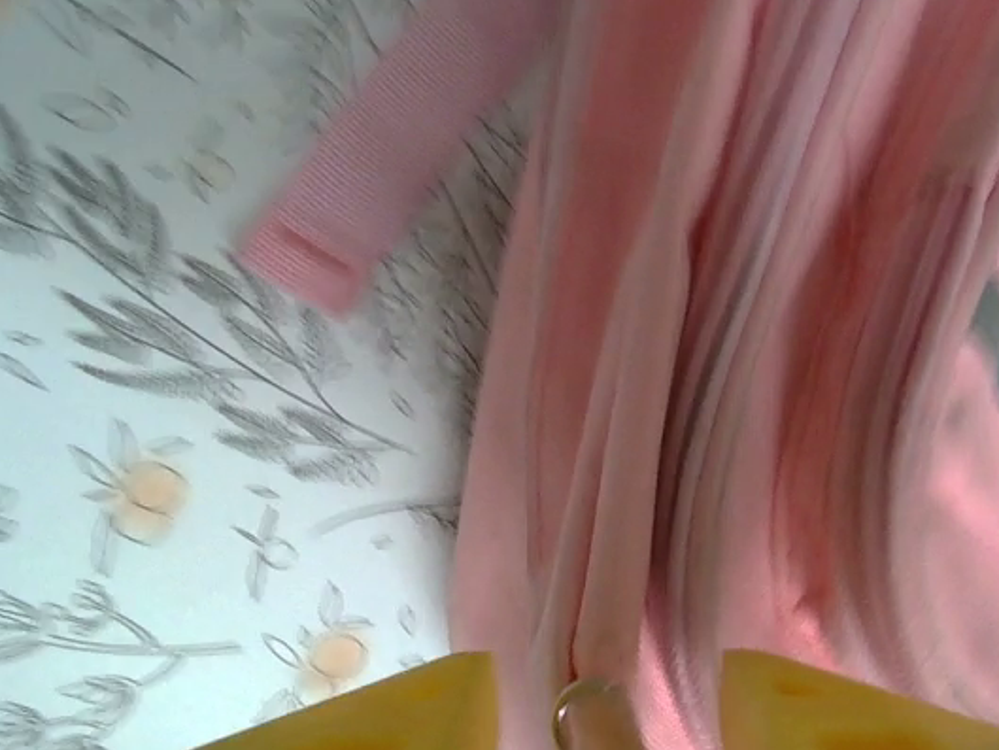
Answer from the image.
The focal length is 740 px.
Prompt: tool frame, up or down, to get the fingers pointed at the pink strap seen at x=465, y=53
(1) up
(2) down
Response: (1) up

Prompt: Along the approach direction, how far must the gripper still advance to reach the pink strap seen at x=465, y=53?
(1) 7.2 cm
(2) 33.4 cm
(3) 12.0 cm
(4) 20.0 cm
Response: (3) 12.0 cm

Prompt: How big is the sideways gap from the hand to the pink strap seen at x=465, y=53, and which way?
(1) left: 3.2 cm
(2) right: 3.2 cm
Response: (1) left: 3.2 cm

